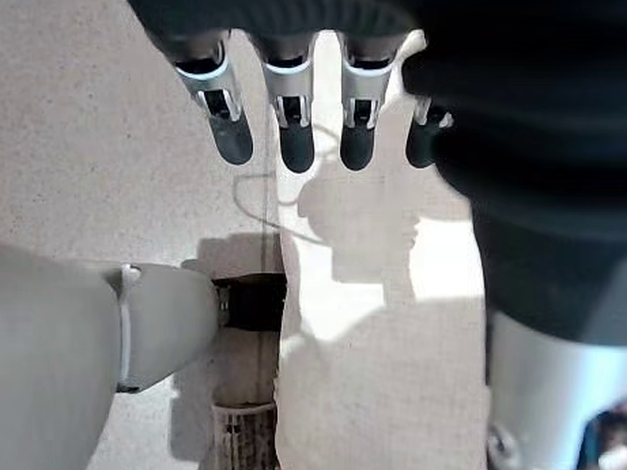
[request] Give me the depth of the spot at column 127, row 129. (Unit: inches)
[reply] ~23.6 in
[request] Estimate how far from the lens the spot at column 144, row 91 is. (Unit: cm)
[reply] ~60.9 cm
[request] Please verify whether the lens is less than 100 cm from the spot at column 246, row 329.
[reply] yes
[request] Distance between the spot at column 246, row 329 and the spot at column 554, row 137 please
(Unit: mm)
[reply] ~543 mm
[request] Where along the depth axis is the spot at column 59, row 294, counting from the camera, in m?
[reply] ~0.166 m
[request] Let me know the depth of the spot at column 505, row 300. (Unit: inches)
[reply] ~2.8 in
